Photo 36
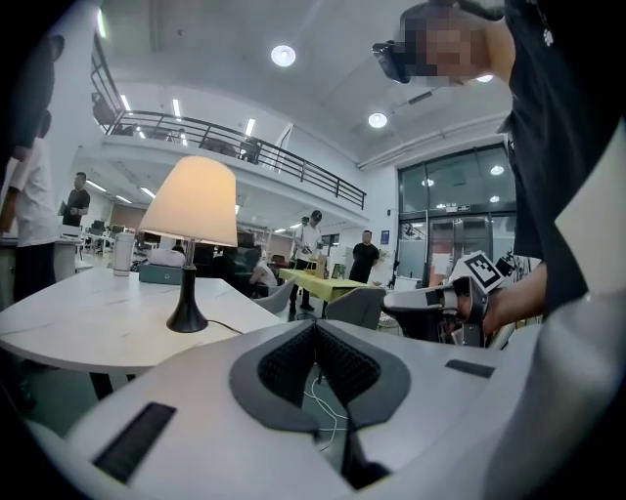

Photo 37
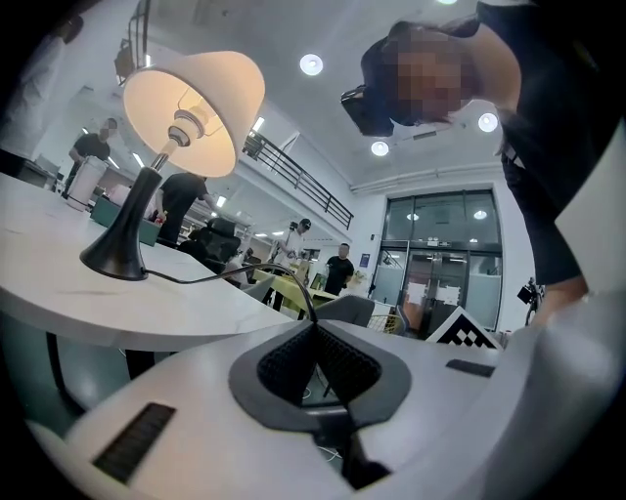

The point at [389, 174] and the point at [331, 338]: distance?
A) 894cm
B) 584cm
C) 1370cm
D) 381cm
B) 584cm
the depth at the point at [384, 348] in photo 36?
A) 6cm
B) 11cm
A) 6cm
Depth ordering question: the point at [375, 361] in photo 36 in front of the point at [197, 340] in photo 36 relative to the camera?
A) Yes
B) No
A) Yes
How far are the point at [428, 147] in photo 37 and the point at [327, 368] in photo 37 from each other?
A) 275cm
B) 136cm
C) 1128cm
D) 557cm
D) 557cm
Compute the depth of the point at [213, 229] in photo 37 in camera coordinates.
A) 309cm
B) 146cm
B) 146cm
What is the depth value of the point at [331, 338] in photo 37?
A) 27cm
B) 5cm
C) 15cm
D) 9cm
D) 9cm
